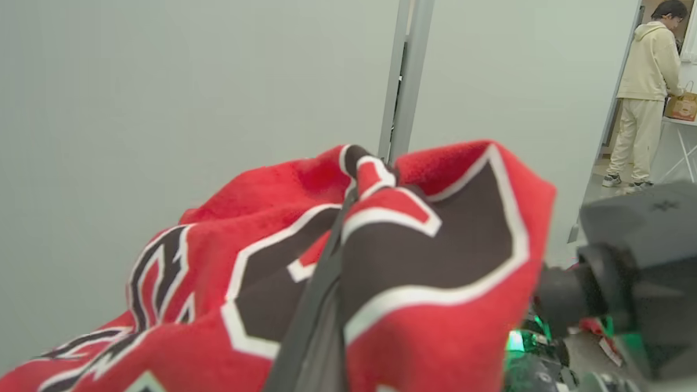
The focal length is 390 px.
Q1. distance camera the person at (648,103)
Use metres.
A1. 2.961 m

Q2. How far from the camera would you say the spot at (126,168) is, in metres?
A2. 0.527 m

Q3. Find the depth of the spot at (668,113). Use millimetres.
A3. 3145 mm

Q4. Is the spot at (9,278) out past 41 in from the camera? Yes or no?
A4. No

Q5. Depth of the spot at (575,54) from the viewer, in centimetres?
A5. 106.5 cm

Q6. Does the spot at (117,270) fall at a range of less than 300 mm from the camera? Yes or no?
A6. No

